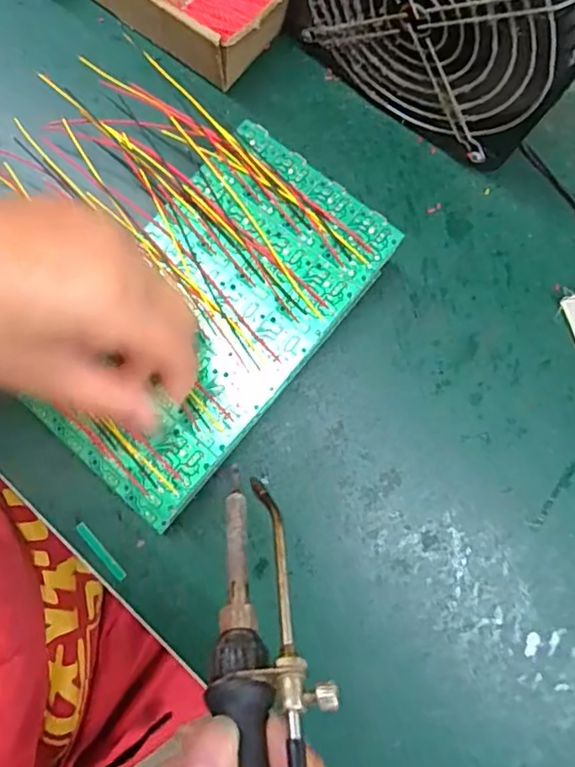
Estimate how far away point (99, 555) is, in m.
0.294
